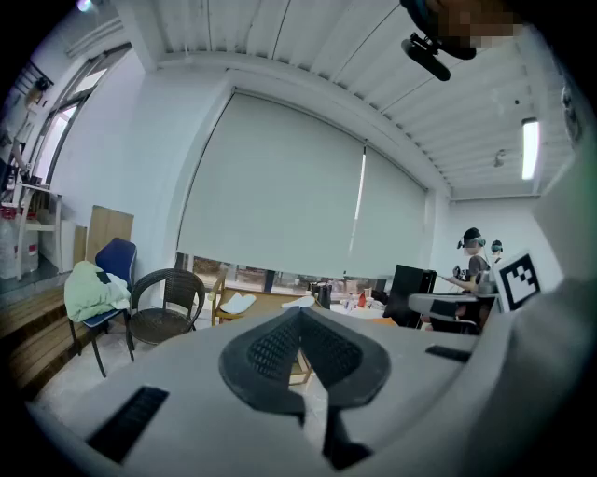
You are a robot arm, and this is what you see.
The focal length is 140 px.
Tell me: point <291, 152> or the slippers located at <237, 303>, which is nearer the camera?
slippers located at <237, 303>
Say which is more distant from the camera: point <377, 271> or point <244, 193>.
point <377, 271>
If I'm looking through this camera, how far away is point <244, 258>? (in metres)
1.23
